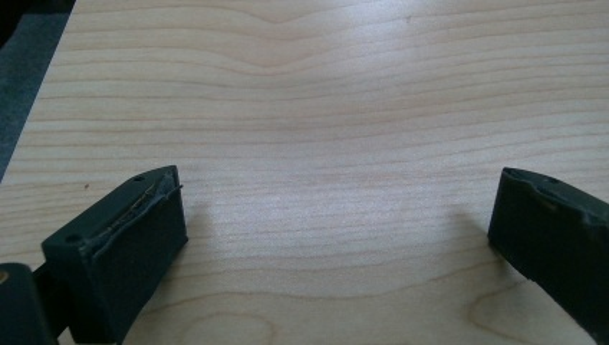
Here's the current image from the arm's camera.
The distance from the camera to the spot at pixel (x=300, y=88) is 12.0 cm.
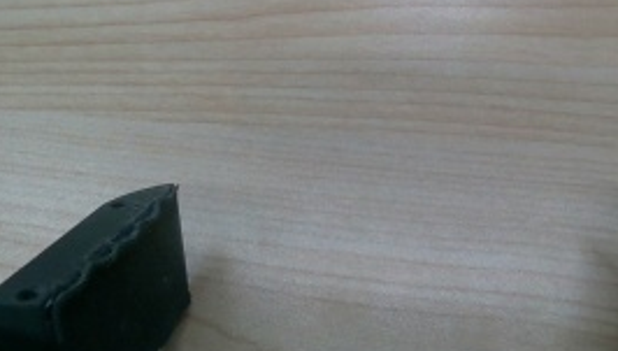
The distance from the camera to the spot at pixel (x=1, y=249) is 11.2 cm.
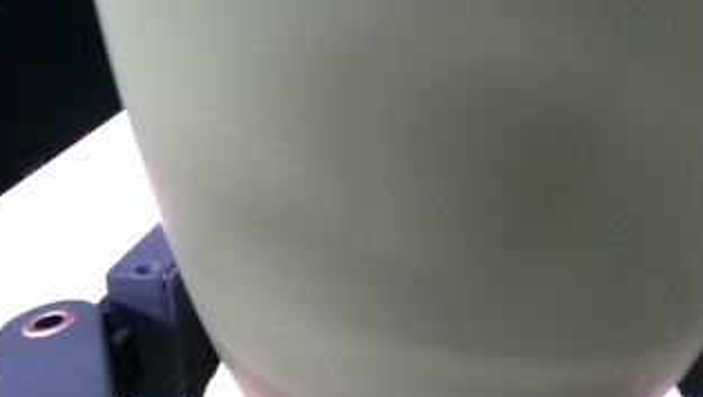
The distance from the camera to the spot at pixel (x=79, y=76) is 114.2 cm.
